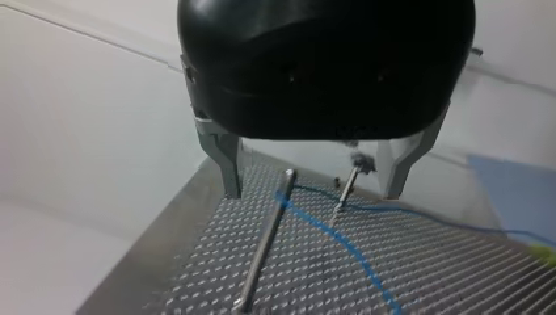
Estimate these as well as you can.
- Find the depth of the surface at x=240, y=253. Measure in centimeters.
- 48.3cm.
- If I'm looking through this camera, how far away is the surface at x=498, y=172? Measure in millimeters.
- 1246mm.
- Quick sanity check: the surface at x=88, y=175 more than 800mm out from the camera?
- Yes.
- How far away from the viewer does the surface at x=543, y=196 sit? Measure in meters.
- 1.159m.
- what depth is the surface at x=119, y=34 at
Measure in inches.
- 51.2in.
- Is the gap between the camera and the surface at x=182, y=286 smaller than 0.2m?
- No.
